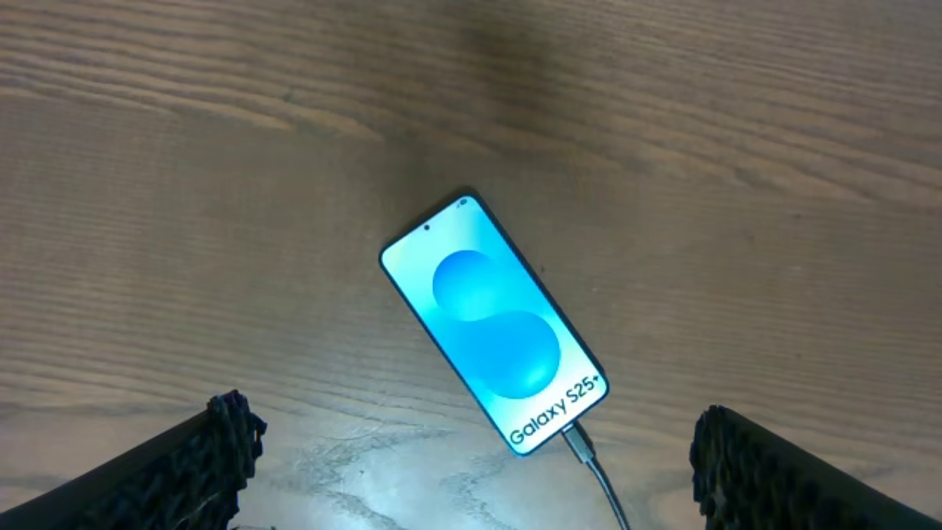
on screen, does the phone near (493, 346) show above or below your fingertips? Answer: Above.
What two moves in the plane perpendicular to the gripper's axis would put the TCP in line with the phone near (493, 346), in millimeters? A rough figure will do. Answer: 12 millimeters to the right and 104 millimeters down.
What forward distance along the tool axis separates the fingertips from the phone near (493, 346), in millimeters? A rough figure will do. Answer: 175 millimeters.
